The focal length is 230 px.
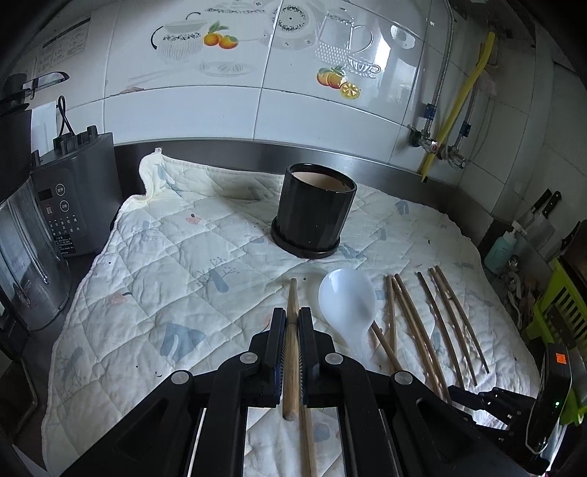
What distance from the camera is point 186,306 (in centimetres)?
22.7

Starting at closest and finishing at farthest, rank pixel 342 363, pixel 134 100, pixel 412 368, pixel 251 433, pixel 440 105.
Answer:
pixel 342 363
pixel 251 433
pixel 412 368
pixel 134 100
pixel 440 105

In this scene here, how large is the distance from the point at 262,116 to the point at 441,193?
55.1 cm

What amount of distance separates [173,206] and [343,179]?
30.2cm

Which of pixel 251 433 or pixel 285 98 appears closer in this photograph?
pixel 251 433

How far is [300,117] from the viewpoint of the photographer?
1.289ft

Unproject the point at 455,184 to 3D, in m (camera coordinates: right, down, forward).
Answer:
(0.541, -0.239, 0.586)

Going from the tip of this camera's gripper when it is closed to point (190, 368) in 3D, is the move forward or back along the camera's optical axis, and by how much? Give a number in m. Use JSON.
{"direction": "forward", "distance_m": 0.046}

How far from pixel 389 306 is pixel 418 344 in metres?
0.069

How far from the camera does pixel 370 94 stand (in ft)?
1.231

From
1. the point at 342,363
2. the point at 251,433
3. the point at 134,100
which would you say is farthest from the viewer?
the point at 134,100

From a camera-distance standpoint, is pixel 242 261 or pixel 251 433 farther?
pixel 242 261

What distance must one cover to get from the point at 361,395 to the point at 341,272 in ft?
0.753

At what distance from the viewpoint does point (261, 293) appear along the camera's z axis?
0.265 meters

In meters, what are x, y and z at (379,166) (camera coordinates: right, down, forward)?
(0.201, -0.208, 0.473)

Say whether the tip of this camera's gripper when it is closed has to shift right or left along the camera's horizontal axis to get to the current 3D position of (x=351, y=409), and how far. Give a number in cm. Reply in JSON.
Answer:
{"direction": "right", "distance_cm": 1.7}

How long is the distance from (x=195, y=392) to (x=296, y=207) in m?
0.264

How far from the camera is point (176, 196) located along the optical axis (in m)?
0.385

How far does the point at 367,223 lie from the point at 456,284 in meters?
0.228

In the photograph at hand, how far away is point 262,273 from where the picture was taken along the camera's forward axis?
29.2 cm

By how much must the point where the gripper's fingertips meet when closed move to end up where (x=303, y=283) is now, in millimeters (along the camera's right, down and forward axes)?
(13, 1, 162)

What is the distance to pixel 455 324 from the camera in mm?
273

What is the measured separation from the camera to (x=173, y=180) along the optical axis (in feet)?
1.238

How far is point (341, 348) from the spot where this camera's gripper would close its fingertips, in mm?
129

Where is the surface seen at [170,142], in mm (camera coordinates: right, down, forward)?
(-232, -212, 339)

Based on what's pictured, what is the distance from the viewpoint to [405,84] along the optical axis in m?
0.361

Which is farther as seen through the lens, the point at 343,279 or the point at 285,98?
the point at 285,98
